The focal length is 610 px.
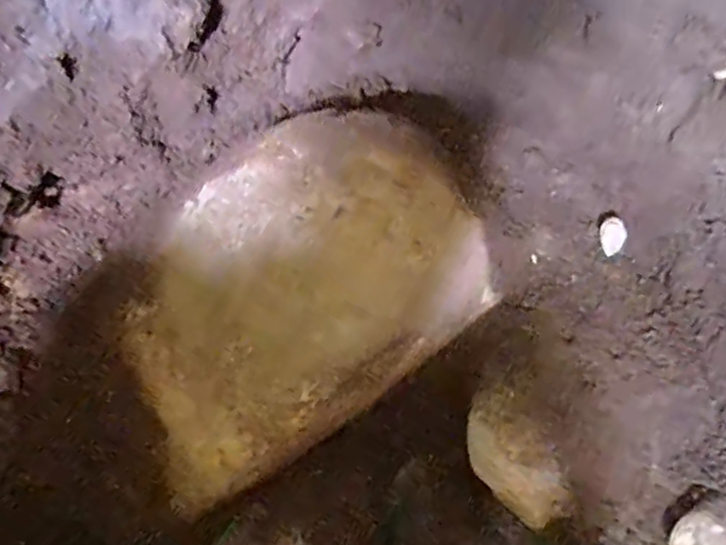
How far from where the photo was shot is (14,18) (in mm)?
381

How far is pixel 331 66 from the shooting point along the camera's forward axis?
51.3 centimetres

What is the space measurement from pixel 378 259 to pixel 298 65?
0.699ft

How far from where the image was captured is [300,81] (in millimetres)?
526

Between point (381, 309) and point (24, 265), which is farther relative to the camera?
point (24, 265)

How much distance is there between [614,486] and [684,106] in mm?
275

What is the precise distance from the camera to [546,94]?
483 millimetres

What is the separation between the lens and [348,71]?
0.512 m

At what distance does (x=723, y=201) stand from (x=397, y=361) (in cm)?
25.4

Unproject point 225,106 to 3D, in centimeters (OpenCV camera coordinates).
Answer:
(-11.4, -13.8, 50.4)

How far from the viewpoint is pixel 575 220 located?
0.514 metres

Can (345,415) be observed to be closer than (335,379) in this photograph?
No

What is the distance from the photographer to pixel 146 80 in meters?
0.439

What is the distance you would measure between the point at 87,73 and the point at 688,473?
501 mm

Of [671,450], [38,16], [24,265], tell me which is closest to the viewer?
[38,16]

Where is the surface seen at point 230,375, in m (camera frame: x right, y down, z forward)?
(-0.097, 0.076, 0.446)

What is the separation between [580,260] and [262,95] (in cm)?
30.1

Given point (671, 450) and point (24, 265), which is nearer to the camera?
point (671, 450)

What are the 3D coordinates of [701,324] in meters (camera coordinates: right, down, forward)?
(0.252, 0.039, 0.453)

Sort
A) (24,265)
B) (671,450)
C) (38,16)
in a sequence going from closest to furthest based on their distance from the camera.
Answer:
(38,16) < (671,450) < (24,265)

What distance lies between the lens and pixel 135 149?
0.489m

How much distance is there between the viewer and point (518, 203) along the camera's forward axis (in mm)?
518

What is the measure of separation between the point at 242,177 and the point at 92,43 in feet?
0.430
